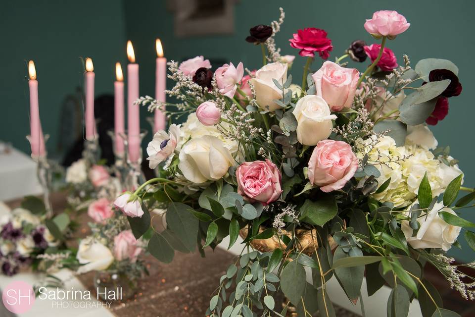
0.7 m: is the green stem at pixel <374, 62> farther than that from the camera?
Yep
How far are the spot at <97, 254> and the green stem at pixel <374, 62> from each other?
0.611 m
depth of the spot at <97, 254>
1.260 m
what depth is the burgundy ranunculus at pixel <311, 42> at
1.039 m
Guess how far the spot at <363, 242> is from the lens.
0.964 m
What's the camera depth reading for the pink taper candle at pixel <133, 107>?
1.260 m
